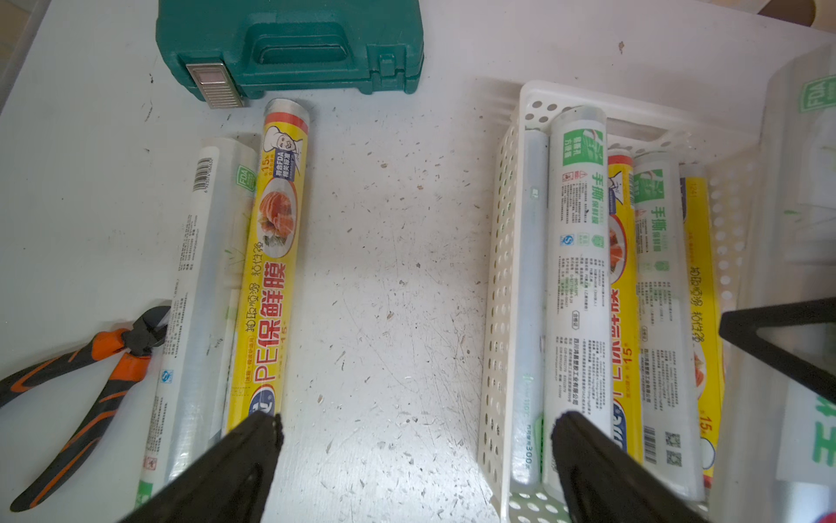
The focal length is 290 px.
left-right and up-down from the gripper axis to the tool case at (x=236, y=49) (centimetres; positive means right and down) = [-16.3, -12.8]
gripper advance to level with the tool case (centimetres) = 25.4
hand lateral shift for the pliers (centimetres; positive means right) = -23.4
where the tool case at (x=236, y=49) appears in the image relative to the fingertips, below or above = above
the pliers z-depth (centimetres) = 24.6
